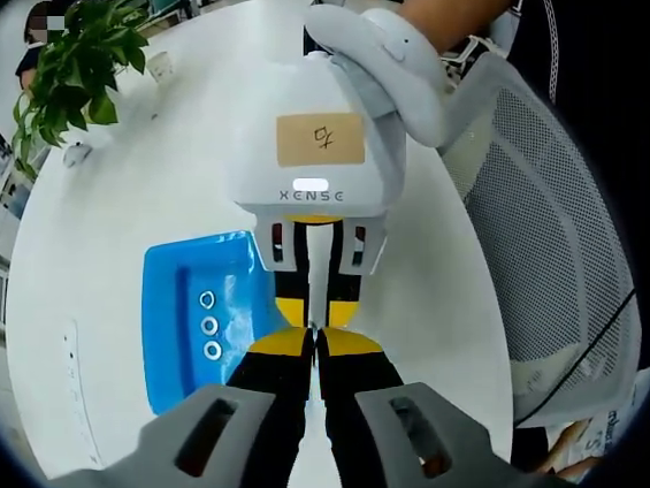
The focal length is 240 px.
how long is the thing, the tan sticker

Roughly 25 millimetres at its longest.

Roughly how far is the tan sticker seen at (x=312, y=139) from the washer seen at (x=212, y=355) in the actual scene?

Around 227 millimetres.

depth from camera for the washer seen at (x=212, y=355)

197 millimetres or so.

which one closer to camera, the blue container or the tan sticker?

Looks like the tan sticker.

